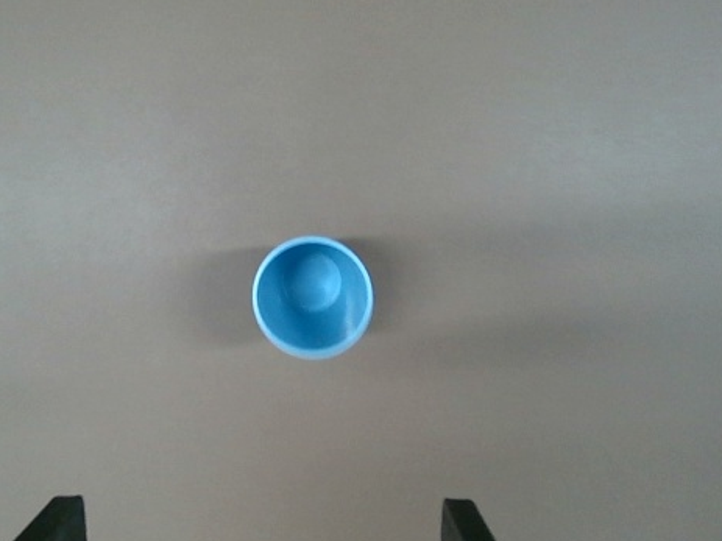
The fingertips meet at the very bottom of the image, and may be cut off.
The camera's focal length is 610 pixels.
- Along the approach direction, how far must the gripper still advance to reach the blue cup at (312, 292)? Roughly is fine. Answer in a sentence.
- Moving straight along its axis, the tool tip reaches the level of the blue cup at (312, 292) after 0.33 m.
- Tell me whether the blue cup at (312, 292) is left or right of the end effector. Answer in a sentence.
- The blue cup at (312, 292) lies to the gripper's right.
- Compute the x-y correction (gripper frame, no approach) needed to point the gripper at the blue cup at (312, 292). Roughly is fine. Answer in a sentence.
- To line the gripper up with the blue cup at (312, 292) in its own frame, it should move 0.02 m right and 0.04 m up.
